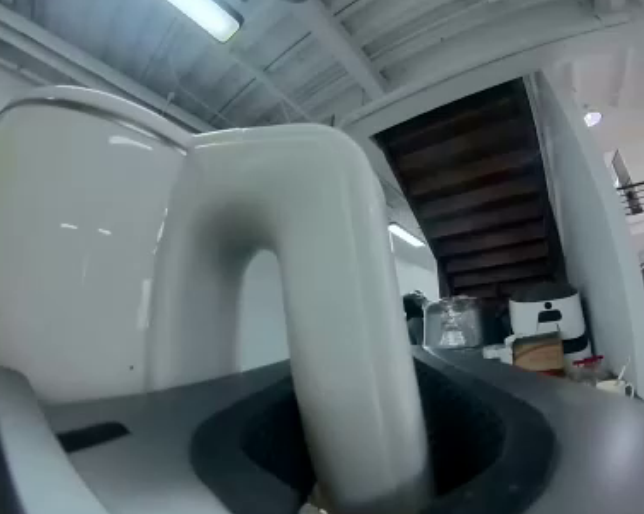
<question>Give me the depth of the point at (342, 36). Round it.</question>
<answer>131 centimeters.</answer>
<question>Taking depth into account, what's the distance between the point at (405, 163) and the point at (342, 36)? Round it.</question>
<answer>It's about 128 centimeters.</answer>
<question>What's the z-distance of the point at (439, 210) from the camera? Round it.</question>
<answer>Approximately 241 centimeters.</answer>
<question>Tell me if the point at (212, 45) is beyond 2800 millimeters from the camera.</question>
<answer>No.</answer>
